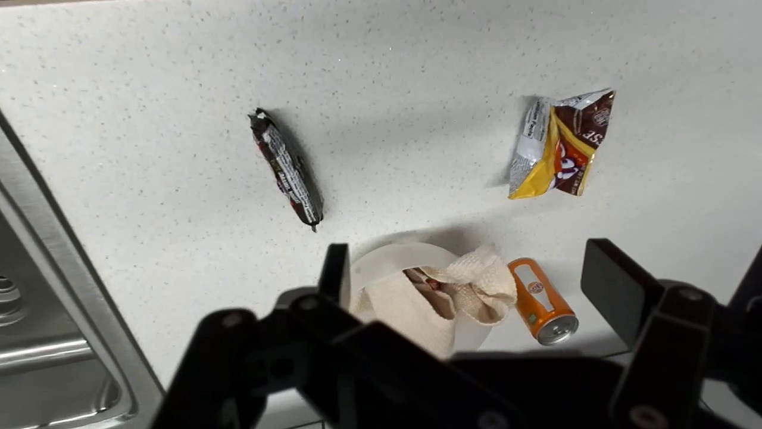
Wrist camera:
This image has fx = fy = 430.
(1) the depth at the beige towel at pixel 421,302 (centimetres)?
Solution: 45 cm
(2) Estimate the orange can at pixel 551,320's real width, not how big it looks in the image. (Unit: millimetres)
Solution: 51 mm
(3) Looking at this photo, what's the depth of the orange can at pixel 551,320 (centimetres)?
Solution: 51 cm
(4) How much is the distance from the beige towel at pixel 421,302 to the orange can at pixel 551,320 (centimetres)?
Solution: 17 cm
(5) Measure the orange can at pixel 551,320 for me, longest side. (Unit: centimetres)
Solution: 11 cm
